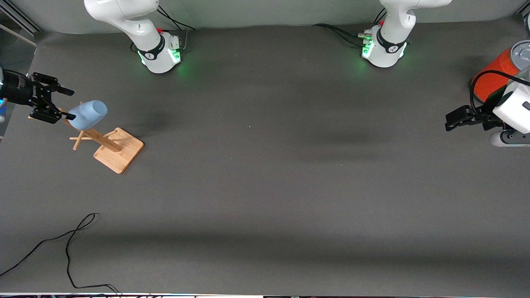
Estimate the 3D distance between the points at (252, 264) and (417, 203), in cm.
65.0
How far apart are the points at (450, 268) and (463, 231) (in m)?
0.142
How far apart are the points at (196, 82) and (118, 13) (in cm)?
39.2
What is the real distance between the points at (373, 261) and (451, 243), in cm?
28.5
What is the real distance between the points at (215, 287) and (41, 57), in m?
1.381
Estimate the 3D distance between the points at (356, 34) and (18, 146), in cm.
158.7
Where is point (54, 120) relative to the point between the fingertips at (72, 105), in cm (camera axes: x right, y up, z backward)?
0.2, -5.3, 7.2
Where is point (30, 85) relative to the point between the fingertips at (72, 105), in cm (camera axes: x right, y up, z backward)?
-2.6, 3.4, 11.8
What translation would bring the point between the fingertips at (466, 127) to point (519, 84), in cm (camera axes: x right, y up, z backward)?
-5.9, 5.8, 20.1
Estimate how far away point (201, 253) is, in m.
0.984
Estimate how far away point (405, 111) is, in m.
1.145
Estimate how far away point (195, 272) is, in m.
0.961
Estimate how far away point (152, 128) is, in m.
1.170
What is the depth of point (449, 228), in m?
0.972
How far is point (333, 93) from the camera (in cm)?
119.3
